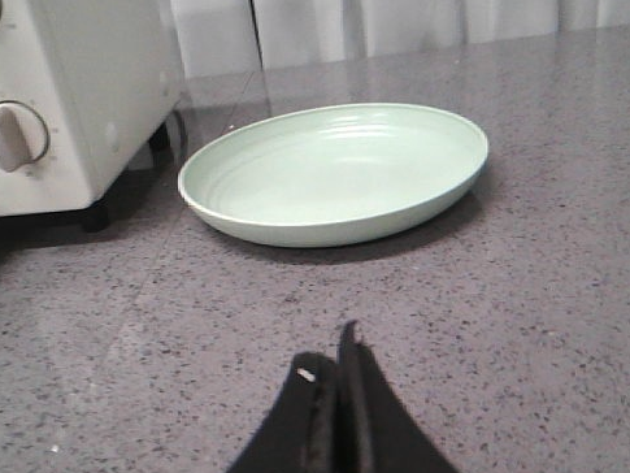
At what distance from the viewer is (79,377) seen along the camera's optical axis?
0.286 meters

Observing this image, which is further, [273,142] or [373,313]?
[273,142]

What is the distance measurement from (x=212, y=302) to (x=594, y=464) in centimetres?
18.8

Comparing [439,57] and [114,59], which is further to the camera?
[439,57]

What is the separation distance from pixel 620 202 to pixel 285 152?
0.231 m

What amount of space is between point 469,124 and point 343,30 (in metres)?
0.344

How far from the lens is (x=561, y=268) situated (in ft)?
1.021

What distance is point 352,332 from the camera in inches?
10.79

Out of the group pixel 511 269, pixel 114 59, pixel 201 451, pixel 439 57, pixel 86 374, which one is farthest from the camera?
pixel 439 57

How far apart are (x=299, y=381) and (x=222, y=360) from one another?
19.0 centimetres

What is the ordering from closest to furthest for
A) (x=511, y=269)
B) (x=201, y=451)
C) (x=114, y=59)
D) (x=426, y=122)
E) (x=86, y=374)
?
1. (x=201, y=451)
2. (x=86, y=374)
3. (x=511, y=269)
4. (x=114, y=59)
5. (x=426, y=122)

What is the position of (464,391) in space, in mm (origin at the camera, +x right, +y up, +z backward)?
(57, -59, -246)

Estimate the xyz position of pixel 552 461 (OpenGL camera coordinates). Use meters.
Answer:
(0.078, -0.074, -0.213)

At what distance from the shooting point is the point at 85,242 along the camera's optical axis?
40.4cm

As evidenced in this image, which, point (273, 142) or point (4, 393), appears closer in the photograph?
point (4, 393)

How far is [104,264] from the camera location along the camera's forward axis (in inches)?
14.78

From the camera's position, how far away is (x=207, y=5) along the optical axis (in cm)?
71.6

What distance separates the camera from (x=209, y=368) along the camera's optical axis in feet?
0.918

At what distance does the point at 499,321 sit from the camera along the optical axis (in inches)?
11.06

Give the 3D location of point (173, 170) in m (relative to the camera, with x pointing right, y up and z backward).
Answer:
(-0.110, 0.051, -0.497)

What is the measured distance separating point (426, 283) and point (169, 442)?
0.141 m

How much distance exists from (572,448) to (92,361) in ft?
0.667

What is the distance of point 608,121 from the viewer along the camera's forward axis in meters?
0.472
